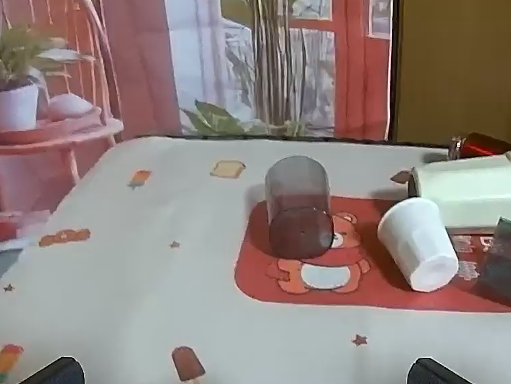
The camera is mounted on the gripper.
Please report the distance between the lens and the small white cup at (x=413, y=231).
405 mm
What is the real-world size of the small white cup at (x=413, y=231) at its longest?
81 mm
